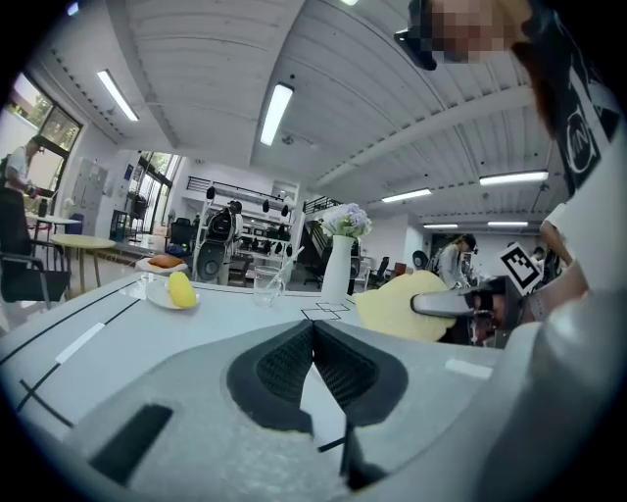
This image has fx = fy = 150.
Please compare the spot at pixel 427,210 and the spot at pixel 399,293 and say which is nearer to the camera. The spot at pixel 399,293.
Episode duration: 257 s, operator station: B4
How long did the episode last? 257 s
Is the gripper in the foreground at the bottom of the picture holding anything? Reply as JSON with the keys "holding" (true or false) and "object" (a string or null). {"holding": false, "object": null}
how far behind the spot at pixel 348,232, depth-wise, is the spot at pixel 374,277 (metres)? A rough figure will do. Approx. 4.2 metres.
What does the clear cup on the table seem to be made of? It seems to be made of clear glass or transparent plastic.
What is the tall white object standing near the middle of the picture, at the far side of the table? A white vase with flowers
So which is further, the spot at pixel 402,307 or the spot at pixel 340,166? The spot at pixel 340,166.
